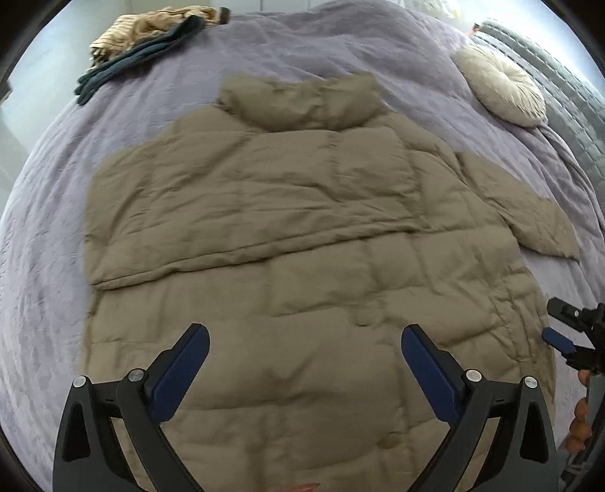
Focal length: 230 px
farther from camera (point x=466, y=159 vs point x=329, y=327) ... point x=466, y=159
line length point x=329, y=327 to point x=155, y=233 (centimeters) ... 16.6
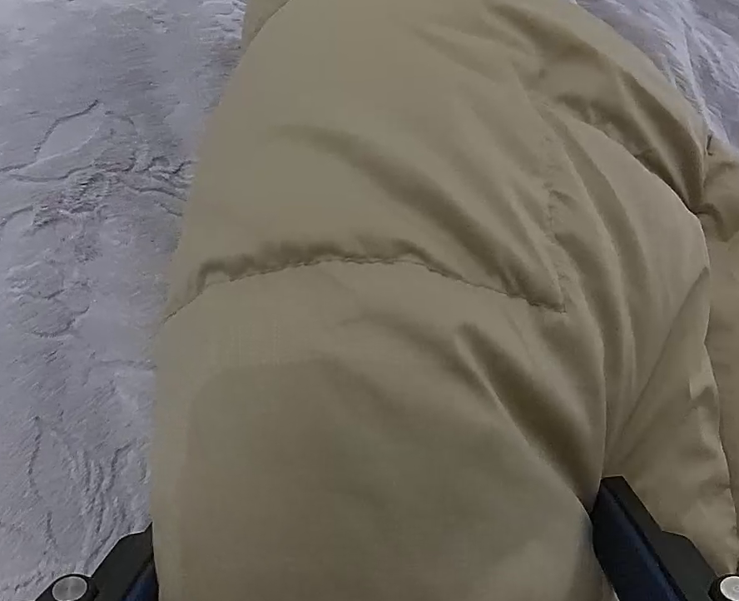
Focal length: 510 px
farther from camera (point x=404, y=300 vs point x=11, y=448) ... point x=11, y=448
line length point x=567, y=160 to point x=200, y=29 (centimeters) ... 18.4
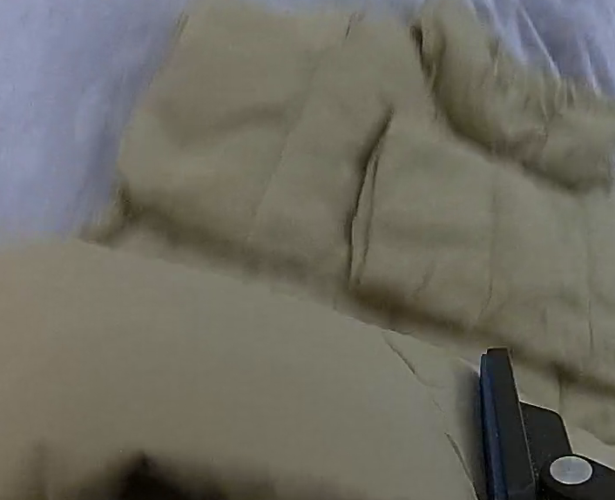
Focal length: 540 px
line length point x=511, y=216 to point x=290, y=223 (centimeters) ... 16.7
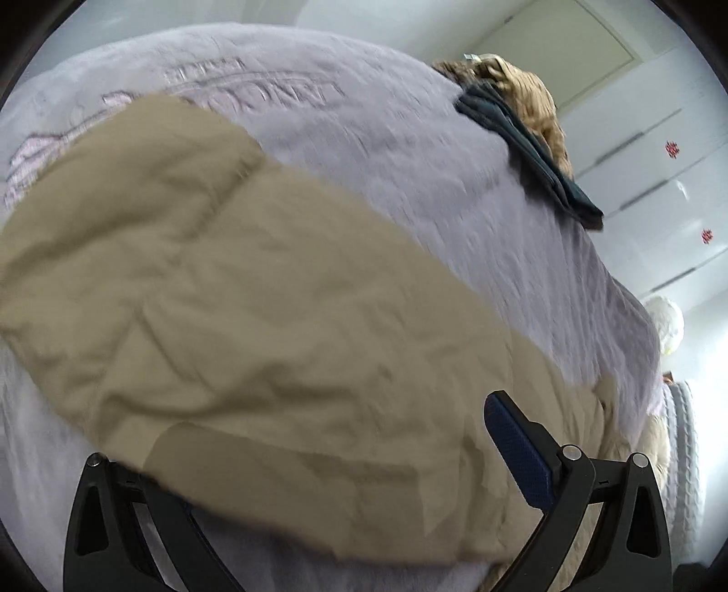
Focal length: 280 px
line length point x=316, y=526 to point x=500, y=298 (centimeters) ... 18.3
